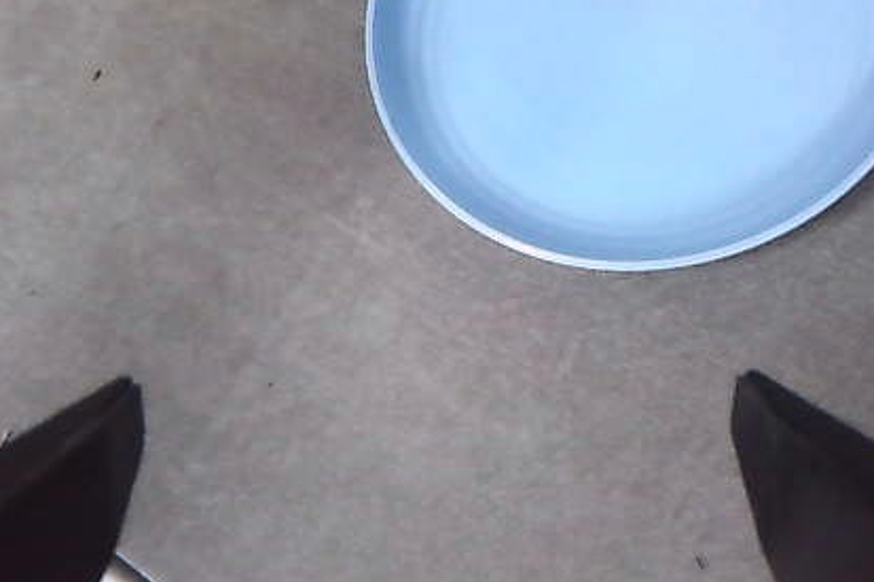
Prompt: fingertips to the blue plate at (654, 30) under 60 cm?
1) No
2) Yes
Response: 2) Yes

